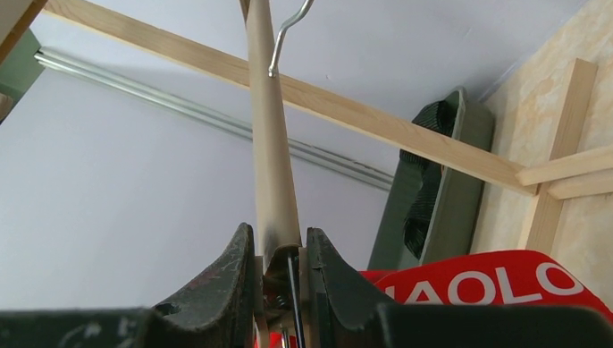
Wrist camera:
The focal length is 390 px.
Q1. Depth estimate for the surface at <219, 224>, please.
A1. 85.4 cm

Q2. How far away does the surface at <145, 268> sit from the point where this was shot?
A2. 79.4 cm

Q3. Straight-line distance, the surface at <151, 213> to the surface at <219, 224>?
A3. 14.9 cm

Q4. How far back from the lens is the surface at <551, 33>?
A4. 49.2 cm

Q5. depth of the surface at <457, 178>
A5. 50.0 cm

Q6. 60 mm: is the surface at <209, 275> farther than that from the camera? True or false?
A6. True

